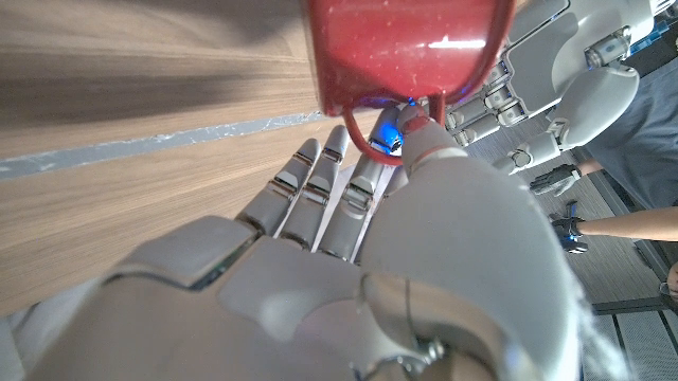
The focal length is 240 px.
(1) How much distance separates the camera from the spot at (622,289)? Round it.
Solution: It's roughly 73 inches from the lens.
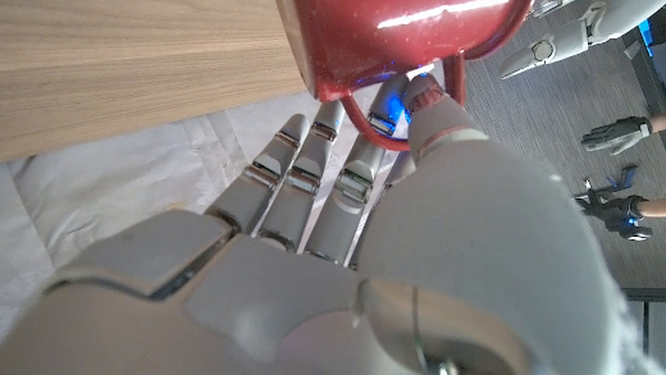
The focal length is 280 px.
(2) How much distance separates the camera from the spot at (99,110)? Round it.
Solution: It's roughly 12 inches from the lens.
